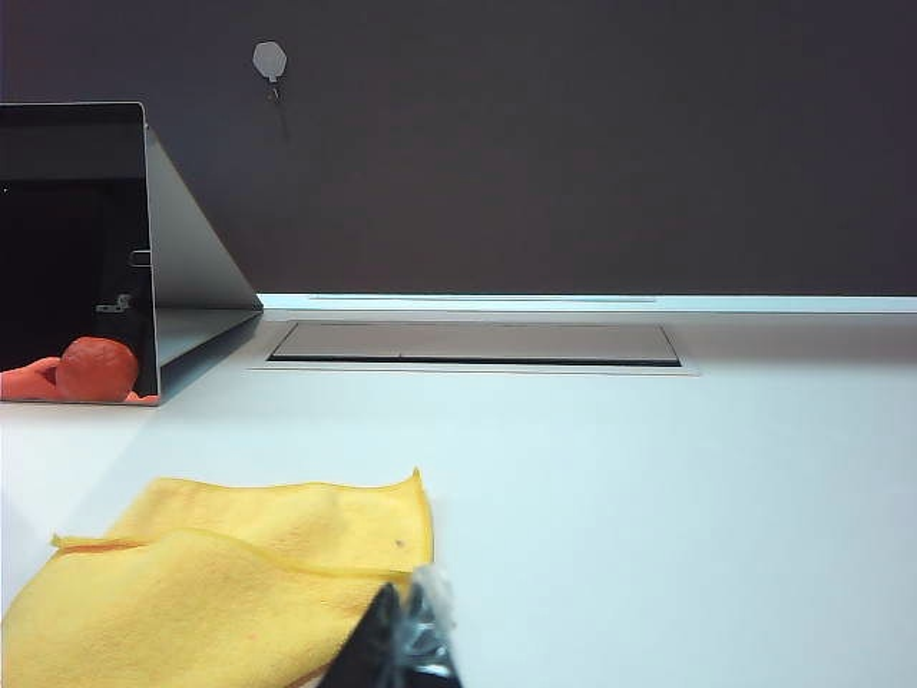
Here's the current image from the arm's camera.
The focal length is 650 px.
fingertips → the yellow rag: 24.6 centimetres
